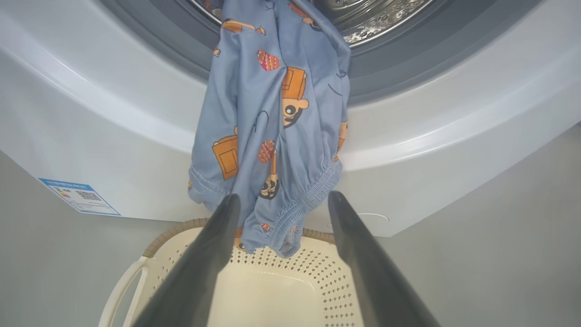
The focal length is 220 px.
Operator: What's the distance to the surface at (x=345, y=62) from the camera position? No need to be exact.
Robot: roughly 20 centimeters
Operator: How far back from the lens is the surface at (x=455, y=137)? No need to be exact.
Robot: roughly 22 centimeters
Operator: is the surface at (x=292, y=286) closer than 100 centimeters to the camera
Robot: yes
